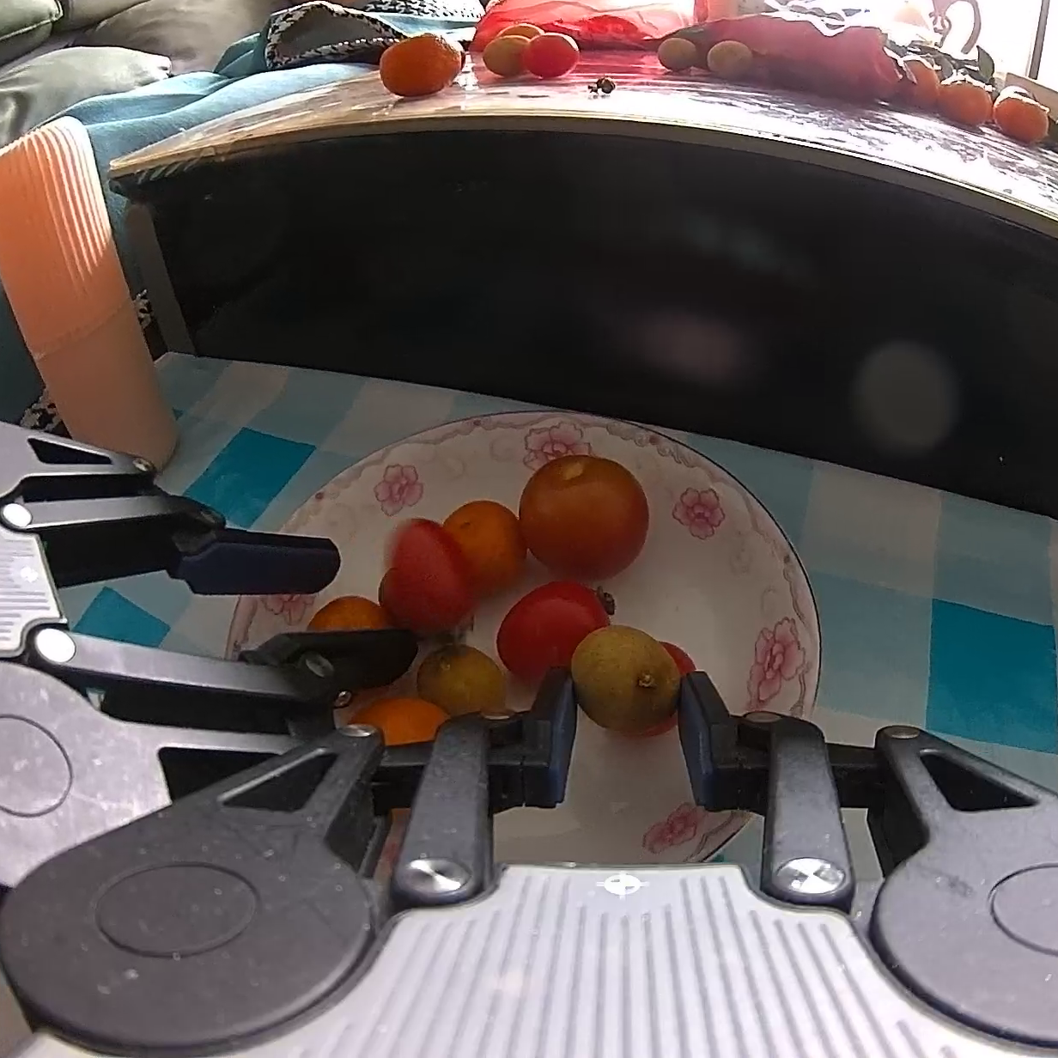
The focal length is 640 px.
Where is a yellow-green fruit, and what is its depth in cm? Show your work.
Pixel: (624, 678)
Endpoints: (607, 729), (645, 631)
Apparent size = sqrt((645 - 607)^2 + (729 - 631)^2) = 105 px
True size ≈ 2.3 cm
Depth = focal length * true size / apparent size = 640 * 2.3 / 105 = 14.0 cm
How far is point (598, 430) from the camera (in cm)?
23.9
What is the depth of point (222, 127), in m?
0.246
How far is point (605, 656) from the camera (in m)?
0.135
